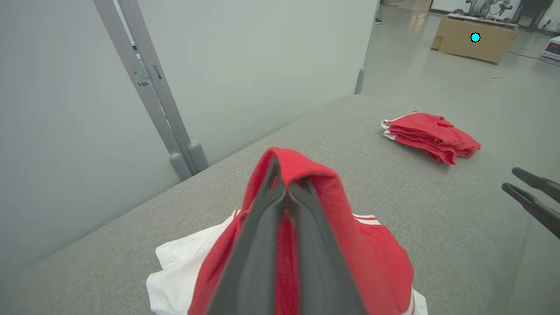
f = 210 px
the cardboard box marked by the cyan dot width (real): 1.0 feet
